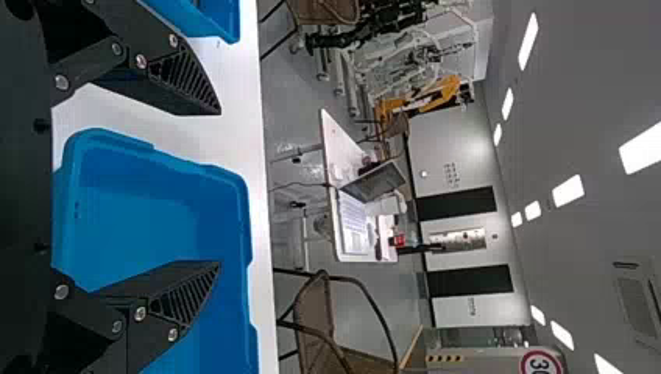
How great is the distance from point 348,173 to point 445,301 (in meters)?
7.272

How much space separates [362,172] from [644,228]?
3002 mm

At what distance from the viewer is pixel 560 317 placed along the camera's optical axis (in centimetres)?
544.0

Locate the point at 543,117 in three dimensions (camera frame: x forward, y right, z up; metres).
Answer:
(5.004, 3.098, 1.015)

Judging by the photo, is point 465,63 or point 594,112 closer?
point 594,112

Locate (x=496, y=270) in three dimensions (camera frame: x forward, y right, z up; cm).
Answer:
(748.9, 358.6, -188.6)

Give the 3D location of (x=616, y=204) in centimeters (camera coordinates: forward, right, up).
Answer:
(342.7, 287.5, -19.7)

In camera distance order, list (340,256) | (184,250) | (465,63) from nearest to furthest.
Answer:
(184,250), (340,256), (465,63)

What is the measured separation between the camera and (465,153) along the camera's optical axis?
7.598 m

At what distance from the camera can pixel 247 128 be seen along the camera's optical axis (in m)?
0.647

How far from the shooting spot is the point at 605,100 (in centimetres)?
335.6

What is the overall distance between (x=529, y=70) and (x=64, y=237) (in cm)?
624.5

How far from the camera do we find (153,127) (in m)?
0.435

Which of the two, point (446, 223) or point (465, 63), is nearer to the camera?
point (465, 63)

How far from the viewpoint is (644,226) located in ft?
9.937

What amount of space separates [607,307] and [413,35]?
14.163 feet

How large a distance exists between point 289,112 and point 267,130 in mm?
441

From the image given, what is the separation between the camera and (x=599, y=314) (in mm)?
4102

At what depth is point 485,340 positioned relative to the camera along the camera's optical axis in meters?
7.475

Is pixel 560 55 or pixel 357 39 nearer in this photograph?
pixel 357 39

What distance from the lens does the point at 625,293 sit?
135.87 inches

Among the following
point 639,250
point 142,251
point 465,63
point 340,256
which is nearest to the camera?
point 142,251

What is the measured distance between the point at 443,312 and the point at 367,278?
442.2 cm
